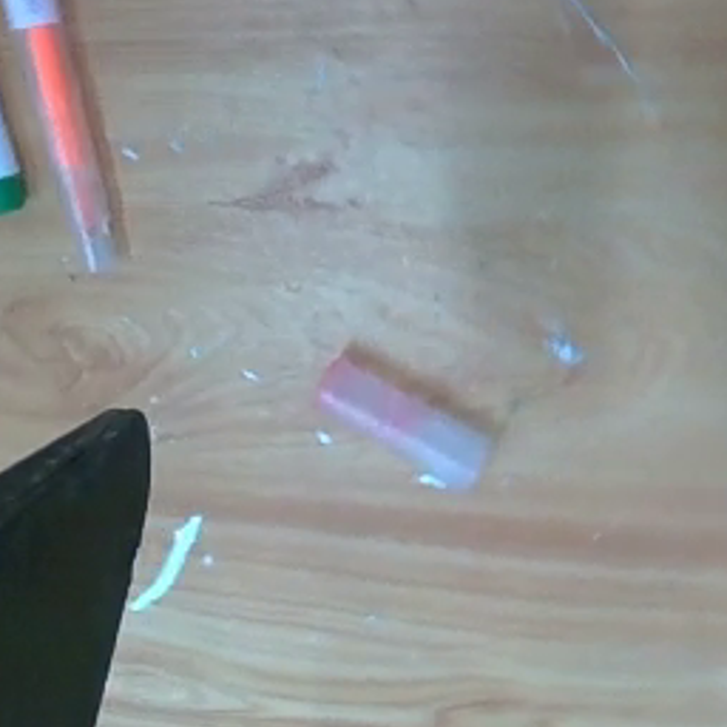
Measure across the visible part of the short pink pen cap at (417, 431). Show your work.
Real size ≈ 4.0 cm
Edge pixels: (324, 379), (483, 468)
Apparent size = √((483 - 324)² + (468 - 379)²) = 182 px
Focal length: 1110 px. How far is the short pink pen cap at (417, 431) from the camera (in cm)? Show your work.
Depth = focal length · real size / apparent size = 1110 · 4.0 / 182 = 24.4 cm
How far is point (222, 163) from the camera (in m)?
0.233
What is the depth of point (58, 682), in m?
0.114
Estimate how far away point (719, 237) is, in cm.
21.7
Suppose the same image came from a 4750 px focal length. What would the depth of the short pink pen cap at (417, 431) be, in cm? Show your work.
Depth = focal length · real size / apparent size = 4750 · 4.0 / 182 = 104.4 cm
